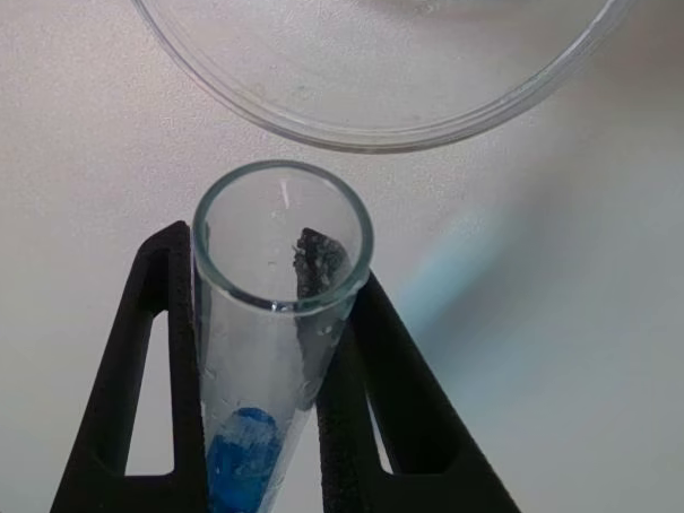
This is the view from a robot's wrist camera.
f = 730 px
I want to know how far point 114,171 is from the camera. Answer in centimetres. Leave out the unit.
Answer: 21.8
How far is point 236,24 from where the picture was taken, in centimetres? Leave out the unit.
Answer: 14.5
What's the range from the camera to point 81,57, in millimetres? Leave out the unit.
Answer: 198
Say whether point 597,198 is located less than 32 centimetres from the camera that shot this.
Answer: yes
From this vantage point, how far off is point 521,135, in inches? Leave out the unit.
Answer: 6.7
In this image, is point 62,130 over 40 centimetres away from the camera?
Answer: no
